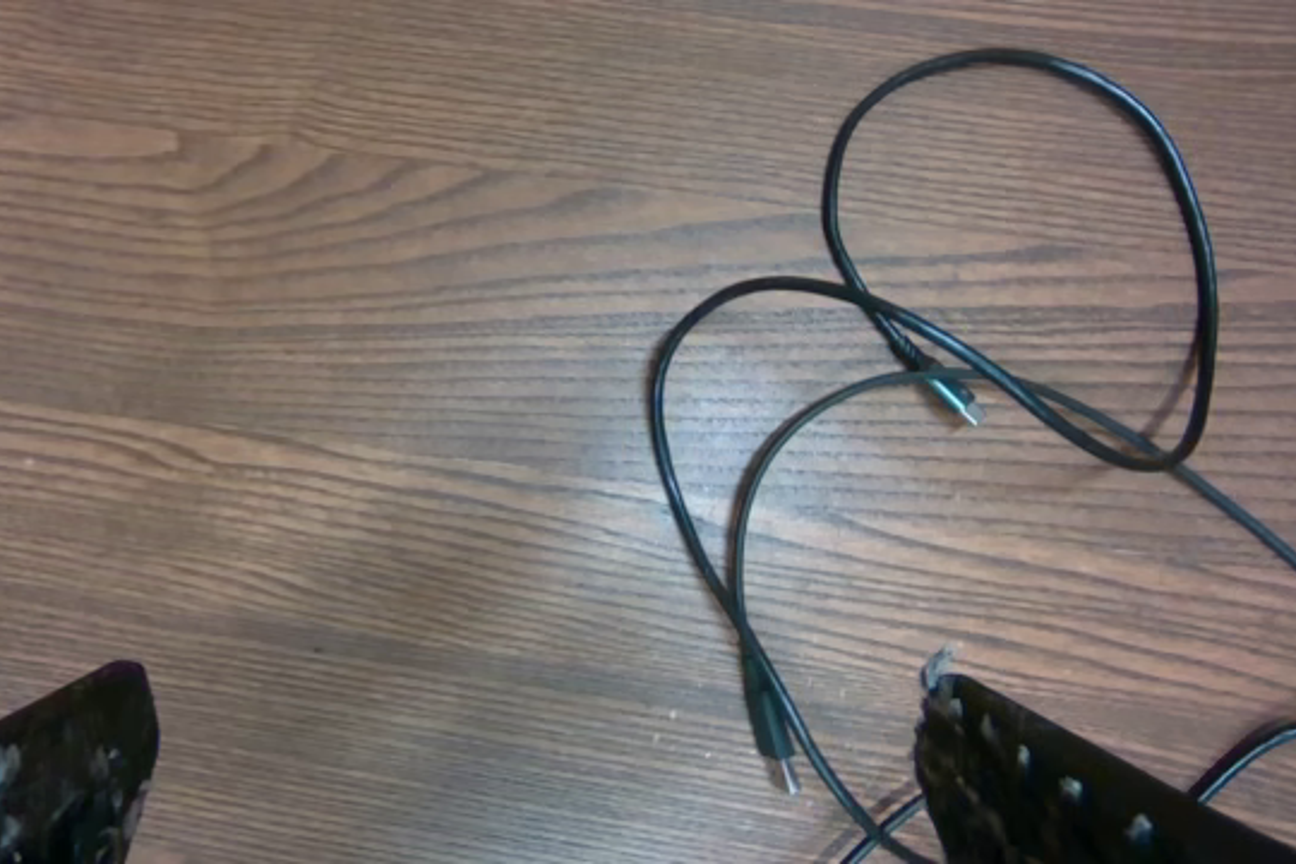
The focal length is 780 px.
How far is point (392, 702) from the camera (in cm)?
29.8
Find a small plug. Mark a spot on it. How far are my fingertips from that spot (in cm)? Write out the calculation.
Where the fingertips would meet: at (539, 709), depth ≈ 9.5 cm
Small plug: at (771, 735), depth ≈ 29.1 cm
Forward = object depth − fingertip depth = 29.1 − 9.5 = 19.6 cm
Right of the fingertips ≈ 8.5 cm
Down from the fingertips ≈ 7.9 cm
Total distance = √(forward² + right² + down²) = √(19.6² + 8.5² + 7.9²) = 22.8 cm
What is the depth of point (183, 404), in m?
0.315
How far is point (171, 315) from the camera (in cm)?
31.9
